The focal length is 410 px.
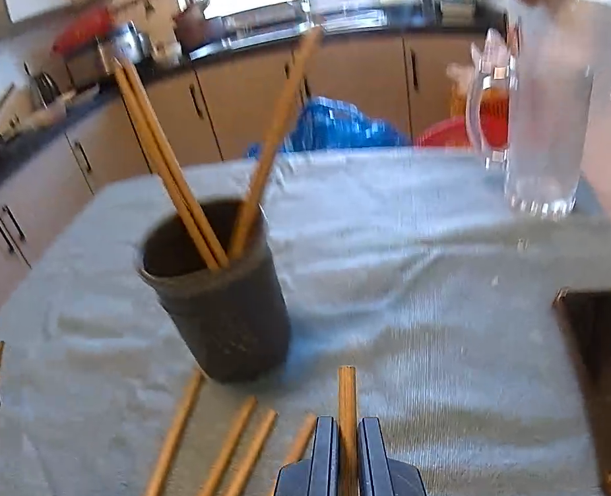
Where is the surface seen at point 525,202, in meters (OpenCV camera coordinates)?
(0.221, -0.054, 0.370)

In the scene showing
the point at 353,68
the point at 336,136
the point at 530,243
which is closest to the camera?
the point at 530,243

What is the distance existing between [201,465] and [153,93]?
155.0 centimetres

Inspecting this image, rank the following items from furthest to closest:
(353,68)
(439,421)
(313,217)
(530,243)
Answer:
(353,68)
(313,217)
(530,243)
(439,421)

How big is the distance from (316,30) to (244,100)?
4.316 feet

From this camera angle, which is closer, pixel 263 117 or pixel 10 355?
pixel 10 355

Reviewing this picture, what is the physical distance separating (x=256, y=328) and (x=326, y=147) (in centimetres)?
65.9

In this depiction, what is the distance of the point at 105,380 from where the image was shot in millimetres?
291

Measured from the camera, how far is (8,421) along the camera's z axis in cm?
27.3

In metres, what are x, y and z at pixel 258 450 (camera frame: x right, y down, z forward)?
(-0.030, 0.120, 0.220)

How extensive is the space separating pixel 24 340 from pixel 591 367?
521 millimetres

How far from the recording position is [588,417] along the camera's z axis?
0.619ft

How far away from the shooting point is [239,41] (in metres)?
1.509

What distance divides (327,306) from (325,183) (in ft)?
0.655

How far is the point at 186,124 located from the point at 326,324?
143.9 centimetres

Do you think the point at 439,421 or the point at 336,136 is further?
the point at 336,136

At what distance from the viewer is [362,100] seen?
4.421 ft

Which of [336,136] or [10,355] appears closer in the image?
[10,355]

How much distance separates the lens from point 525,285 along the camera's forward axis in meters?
0.287

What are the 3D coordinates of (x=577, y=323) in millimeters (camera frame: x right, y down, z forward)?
(195, 47, 240)

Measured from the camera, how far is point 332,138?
2.709 feet

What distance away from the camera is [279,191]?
0.472 metres

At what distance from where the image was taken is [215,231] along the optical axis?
0.267 metres
